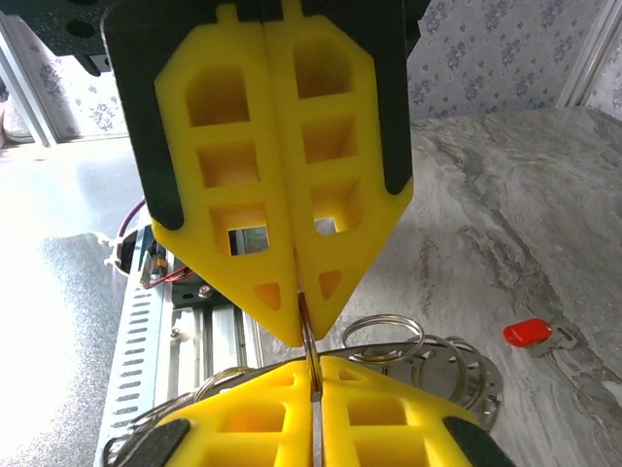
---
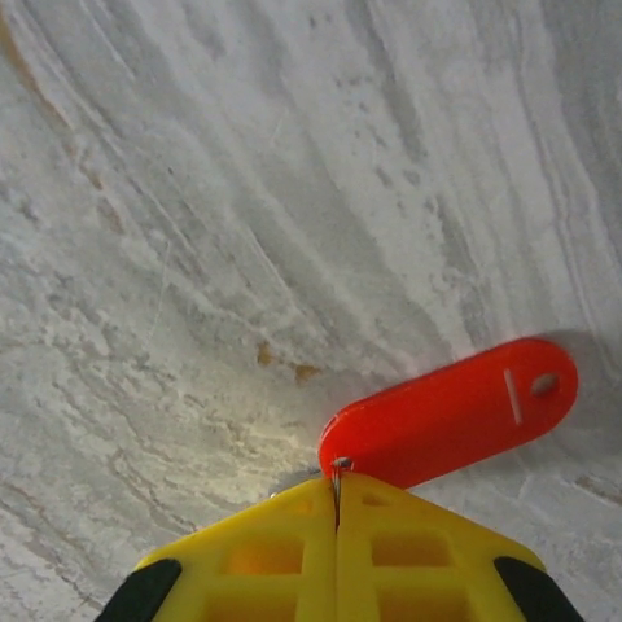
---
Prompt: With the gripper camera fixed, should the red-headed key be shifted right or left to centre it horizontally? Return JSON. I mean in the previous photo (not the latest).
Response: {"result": "left"}

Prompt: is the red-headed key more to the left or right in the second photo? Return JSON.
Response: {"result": "right"}

